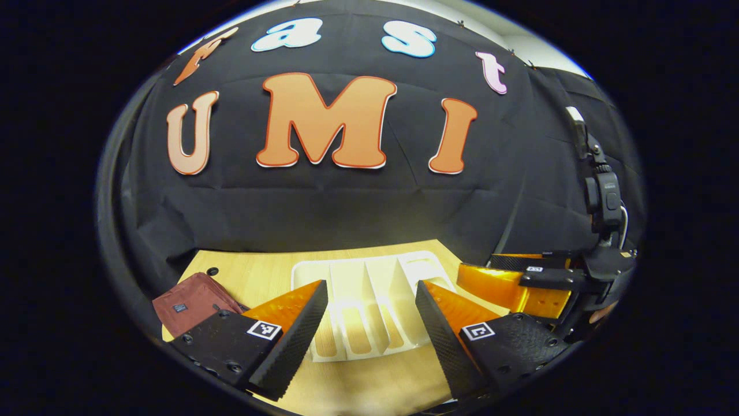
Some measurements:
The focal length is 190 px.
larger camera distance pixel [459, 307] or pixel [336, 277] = pixel [336, 277]
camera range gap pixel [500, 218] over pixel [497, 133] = 25.3 centimeters
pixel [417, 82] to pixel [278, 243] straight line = 78.8 centimeters
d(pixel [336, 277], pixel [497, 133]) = 85.2 centimeters
